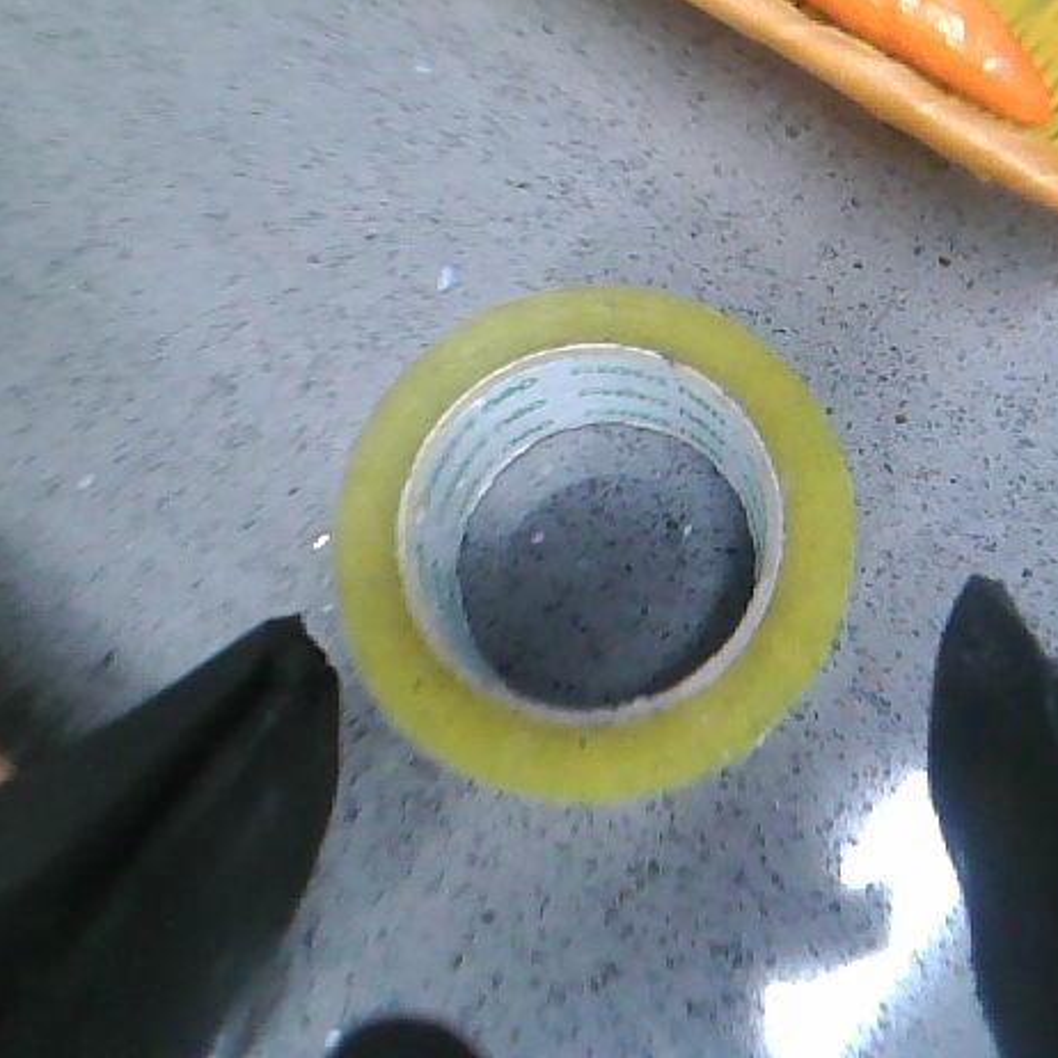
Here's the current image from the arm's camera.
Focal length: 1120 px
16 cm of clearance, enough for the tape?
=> yep
